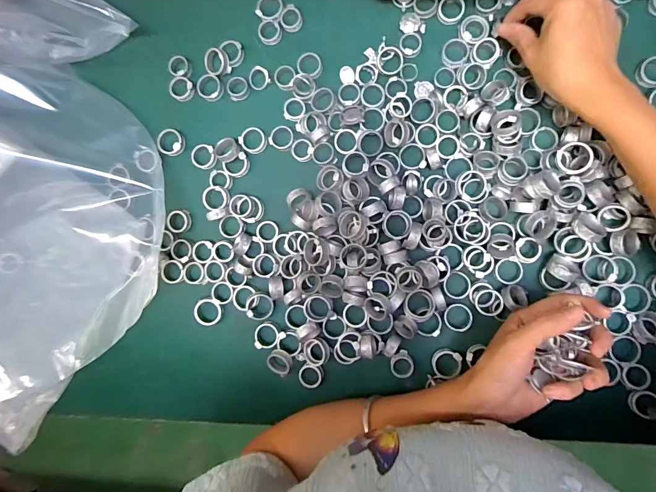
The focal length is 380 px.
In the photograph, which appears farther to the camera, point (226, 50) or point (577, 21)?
point (226, 50)

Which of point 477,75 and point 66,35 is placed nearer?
point 477,75

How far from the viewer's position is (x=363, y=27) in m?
0.386

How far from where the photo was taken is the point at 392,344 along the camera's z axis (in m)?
0.366

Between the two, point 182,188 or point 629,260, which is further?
point 182,188

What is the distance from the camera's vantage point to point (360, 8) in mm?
383

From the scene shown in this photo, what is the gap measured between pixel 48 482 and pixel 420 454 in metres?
1.622

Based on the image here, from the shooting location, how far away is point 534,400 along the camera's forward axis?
308 millimetres

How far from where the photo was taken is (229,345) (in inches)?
16.60

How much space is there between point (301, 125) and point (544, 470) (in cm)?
34.4

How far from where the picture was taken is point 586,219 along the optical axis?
13.34 inches

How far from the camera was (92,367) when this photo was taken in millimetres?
429

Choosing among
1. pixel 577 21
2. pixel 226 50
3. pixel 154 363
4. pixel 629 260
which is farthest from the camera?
pixel 154 363

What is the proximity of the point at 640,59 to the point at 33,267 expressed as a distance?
2.170 feet

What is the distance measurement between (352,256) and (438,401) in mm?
148

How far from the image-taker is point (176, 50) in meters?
0.414

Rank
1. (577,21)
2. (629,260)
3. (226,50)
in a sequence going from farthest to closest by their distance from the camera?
(226,50)
(629,260)
(577,21)

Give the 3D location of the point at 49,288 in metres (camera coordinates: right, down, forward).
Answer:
(-0.310, 0.046, 0.435)

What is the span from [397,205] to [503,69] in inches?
6.67

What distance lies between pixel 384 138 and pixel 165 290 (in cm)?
28.3

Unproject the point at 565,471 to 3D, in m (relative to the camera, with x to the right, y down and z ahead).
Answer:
(0.150, 0.141, 0.240)

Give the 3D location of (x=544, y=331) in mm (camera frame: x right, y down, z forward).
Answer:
(164, 64, 285)

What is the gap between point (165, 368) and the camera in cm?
44.1
